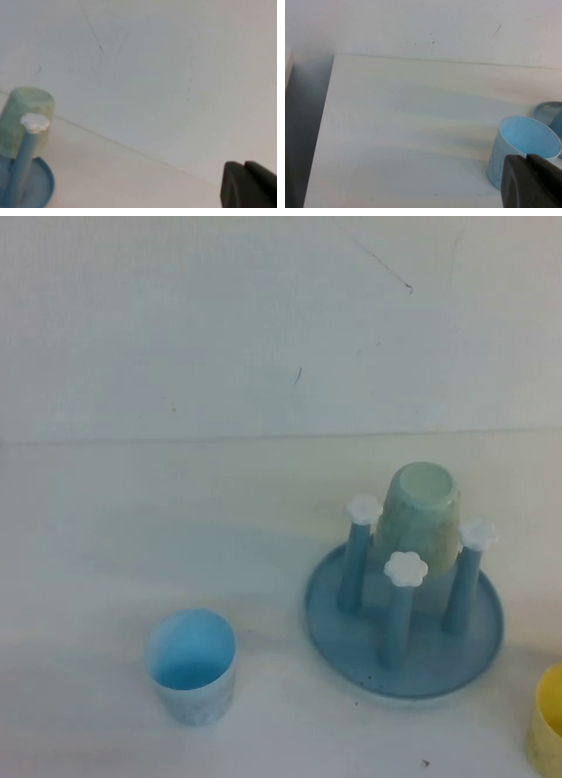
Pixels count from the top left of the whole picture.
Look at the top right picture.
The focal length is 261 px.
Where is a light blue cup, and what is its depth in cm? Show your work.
Location: (521, 145)
Endpoints: (488, 161), (549, 128)
Size in pixels = sqrt((549 - 488)**2 + (161 - 128)**2) = 69 px
Real size ~ 9.0 cm
Distance = focal length * real size / size in pixels = 261 * 9.0 / 69 = 34.0 cm
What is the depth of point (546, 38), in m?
0.608
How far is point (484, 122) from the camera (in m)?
0.478
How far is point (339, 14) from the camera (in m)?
0.509
